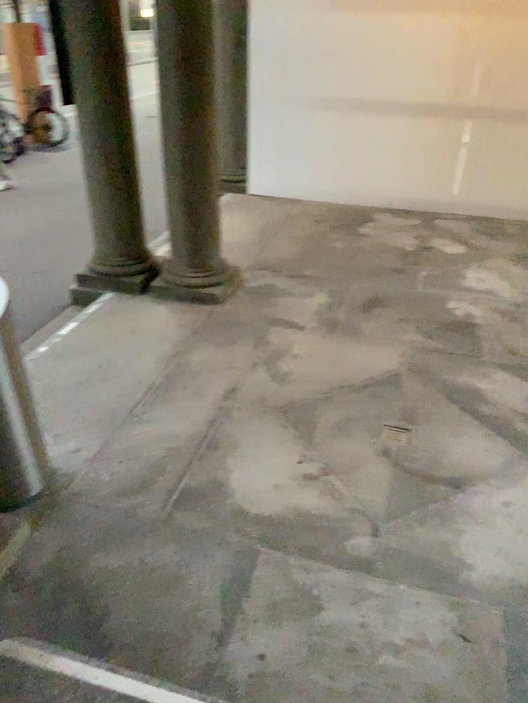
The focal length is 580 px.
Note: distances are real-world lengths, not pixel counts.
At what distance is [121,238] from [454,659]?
382cm

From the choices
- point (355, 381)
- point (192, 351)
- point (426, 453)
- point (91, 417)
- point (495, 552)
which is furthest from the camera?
point (192, 351)

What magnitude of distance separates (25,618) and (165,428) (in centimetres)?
123

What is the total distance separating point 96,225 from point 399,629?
3.69 meters

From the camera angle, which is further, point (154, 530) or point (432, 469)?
point (432, 469)

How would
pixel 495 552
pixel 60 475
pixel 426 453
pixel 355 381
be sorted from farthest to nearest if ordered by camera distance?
1. pixel 355 381
2. pixel 426 453
3. pixel 60 475
4. pixel 495 552

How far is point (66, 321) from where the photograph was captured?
441cm

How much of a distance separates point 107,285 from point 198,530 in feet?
8.97

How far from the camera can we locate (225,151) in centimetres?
429

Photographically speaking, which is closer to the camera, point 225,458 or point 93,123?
point 225,458

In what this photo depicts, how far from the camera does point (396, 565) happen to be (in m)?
2.50

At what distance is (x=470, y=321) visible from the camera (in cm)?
441

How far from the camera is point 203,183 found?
4332mm

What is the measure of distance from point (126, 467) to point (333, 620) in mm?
1293

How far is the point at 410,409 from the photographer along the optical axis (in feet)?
11.4

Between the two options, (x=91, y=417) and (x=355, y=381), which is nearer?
(x=91, y=417)

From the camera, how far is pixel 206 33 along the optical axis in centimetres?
387

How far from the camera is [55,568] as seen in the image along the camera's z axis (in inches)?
96.6

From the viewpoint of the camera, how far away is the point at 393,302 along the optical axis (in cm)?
468

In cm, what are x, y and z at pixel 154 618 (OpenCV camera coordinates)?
(-42, 107, 227)

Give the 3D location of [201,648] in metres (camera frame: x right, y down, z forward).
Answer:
(-0.23, 1.13, 2.16)

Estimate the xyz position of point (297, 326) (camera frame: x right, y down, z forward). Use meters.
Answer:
(0.25, -0.13, 4.31)

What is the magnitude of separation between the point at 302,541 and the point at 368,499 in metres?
0.42
